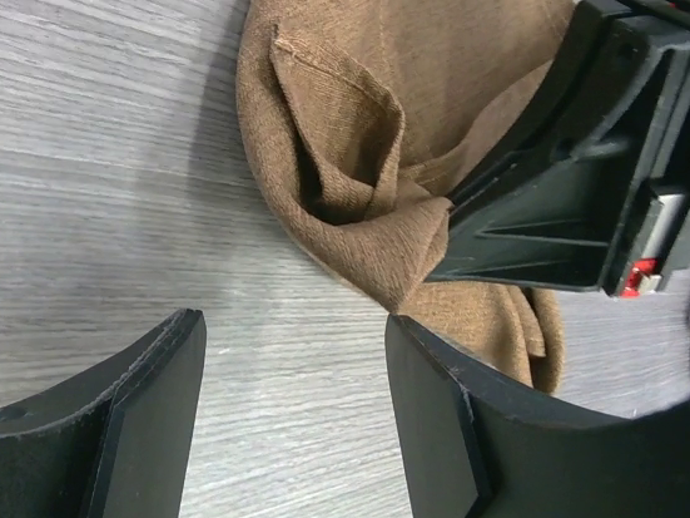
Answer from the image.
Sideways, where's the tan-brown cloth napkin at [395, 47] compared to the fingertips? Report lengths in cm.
4.6 centimetres to the right
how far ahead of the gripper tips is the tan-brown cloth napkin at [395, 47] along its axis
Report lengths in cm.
Approx. 14.1 centimetres
